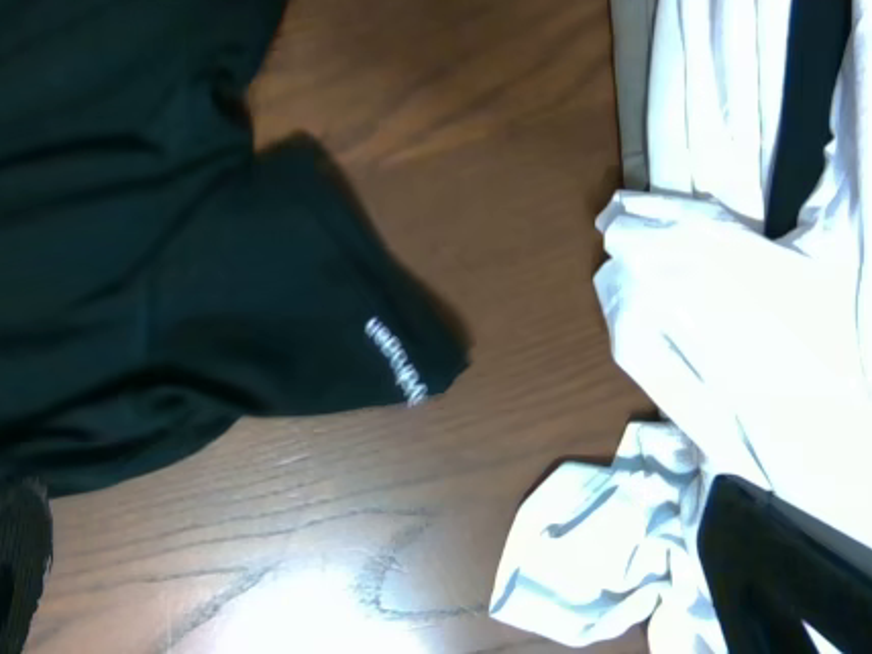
1. Euclidean distance, fingertips → the dark fabric near [820, 19]? In inches, please.
13.6
2. Horizontal alignment with the black cloth near [45, 284] requires moving which way, left or right?
left
